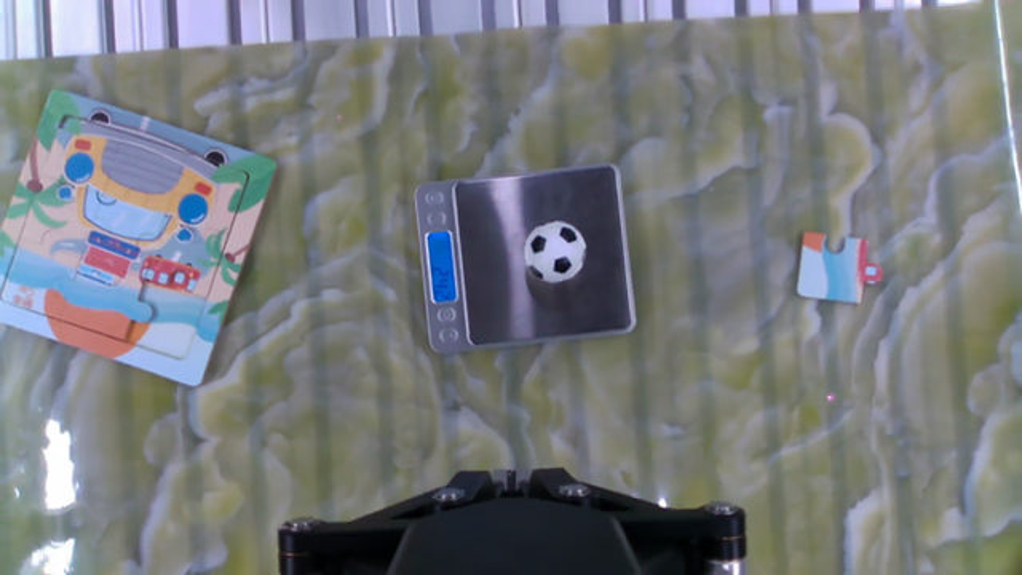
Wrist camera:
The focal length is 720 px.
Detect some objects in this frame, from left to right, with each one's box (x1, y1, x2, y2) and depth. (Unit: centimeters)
loose puzzle piece: [0, 91, 275, 385]; 45.6 cm
digital kitchen scale: [415, 165, 636, 353]; 41.8 cm
small soccer ball: [524, 220, 586, 283]; 41.3 cm
loose puzzle piece: [797, 232, 883, 303]; 46.4 cm

